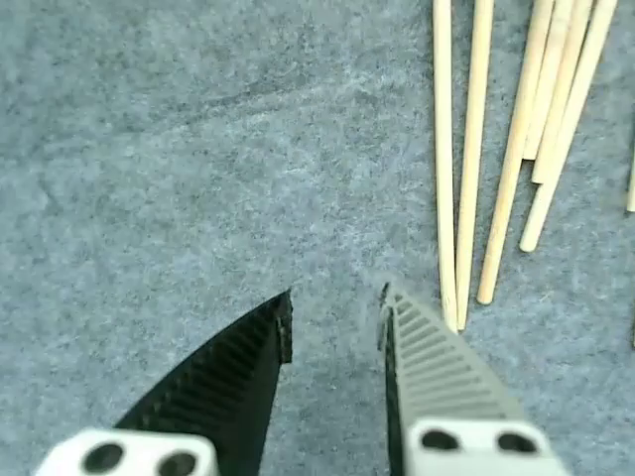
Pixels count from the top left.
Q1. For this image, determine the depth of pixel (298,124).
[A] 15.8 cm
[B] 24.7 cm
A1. [A] 15.8 cm

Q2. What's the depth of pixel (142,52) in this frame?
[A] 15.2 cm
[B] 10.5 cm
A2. [A] 15.2 cm

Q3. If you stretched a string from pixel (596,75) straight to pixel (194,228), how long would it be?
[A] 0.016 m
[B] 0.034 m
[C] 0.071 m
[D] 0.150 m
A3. [D] 0.150 m

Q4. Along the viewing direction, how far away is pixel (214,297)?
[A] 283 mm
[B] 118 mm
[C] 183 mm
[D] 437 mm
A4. [C] 183 mm

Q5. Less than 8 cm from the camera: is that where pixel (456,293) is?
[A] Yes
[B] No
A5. [B] No

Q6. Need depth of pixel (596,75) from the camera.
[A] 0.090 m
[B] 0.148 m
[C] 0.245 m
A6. [B] 0.148 m

